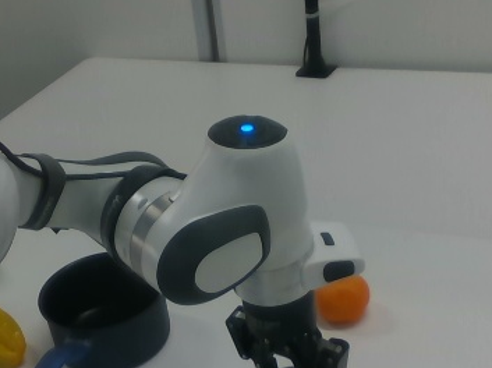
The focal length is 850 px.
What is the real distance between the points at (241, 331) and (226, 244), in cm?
23.8
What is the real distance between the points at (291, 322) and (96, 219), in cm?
22.1
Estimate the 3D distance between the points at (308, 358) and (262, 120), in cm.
28.8
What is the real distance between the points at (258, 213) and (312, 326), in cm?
18.4
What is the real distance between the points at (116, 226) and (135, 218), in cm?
2.7
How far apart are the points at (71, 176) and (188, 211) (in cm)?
11.4
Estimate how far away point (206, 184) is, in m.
0.717
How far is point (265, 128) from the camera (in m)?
0.732
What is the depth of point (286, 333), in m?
0.847
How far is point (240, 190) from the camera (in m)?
0.720
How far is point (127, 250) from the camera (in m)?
0.745
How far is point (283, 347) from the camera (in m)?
0.881
